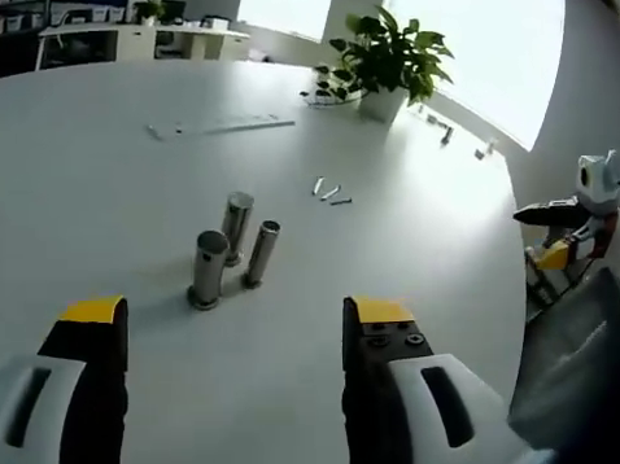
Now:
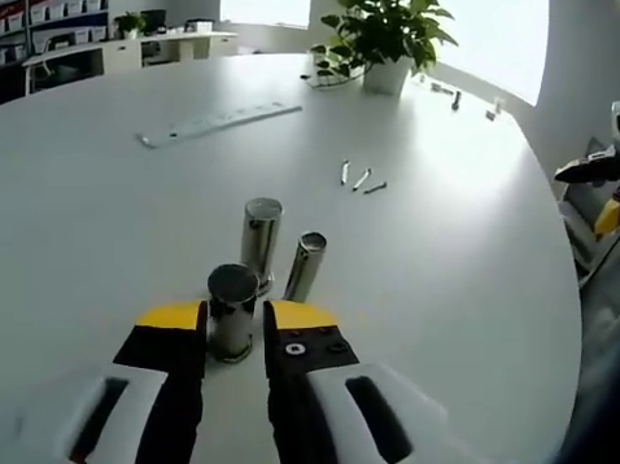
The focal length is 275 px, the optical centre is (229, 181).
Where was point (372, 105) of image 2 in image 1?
[363, 130]
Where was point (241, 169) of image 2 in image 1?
[231, 169]
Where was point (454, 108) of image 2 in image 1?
[444, 142]
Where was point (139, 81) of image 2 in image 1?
[150, 73]
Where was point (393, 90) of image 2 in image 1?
[387, 117]
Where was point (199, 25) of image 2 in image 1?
[215, 22]
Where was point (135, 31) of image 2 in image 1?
[153, 19]
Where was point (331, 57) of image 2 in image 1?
[332, 78]
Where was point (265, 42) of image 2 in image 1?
[276, 48]
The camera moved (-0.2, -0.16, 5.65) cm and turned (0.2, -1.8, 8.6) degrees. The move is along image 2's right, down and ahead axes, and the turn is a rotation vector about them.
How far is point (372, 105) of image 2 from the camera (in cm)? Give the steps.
In image 1: (363, 130)
Lens distortion: too large to triangulate
Depth ~ 55.4 cm
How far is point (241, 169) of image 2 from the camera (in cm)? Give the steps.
In image 1: (231, 169)
Lens distortion: small
Without the rotation = (231, 169) rotated by (-0.2, 1.8, -8.6) degrees = (238, 169)
Disparity in x = 238 - 241 = -3 px, too small to triangulate
Depth ~ 29.5 cm
